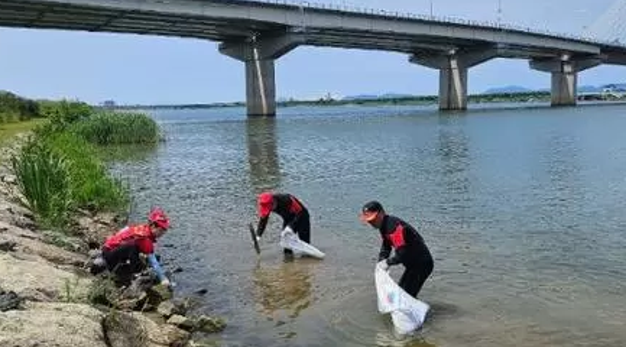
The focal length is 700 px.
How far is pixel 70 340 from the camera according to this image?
588 centimetres

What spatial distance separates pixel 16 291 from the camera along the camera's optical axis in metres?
7.21

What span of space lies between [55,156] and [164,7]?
173 ft

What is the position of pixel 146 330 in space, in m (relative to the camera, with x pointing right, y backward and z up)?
(-1.77, -7.41, -1.67)

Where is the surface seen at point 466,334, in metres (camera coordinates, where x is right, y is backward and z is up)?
(1.81, -8.19, -1.91)

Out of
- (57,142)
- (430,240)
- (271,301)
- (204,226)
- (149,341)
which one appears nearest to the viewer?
(149,341)

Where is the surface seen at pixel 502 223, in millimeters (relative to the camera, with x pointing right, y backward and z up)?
(4194, -15388, -1105)

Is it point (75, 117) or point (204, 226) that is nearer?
point (204, 226)

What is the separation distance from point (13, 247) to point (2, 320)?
3.67 meters

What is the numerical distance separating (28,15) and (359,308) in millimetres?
66468

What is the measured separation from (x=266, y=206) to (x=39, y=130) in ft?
70.1

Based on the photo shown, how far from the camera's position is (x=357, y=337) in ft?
27.2

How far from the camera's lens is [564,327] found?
27.2 ft

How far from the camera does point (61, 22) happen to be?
7210 centimetres

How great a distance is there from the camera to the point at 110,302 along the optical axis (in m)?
8.25

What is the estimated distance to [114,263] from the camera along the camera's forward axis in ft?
32.5

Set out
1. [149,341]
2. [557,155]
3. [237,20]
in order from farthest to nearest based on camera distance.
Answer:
1. [237,20]
2. [557,155]
3. [149,341]

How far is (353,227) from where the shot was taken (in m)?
15.5

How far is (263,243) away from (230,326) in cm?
518

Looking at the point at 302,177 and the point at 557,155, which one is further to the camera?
the point at 557,155

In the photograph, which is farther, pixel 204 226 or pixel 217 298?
pixel 204 226

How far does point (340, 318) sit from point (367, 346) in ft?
3.53

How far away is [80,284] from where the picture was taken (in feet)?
27.5
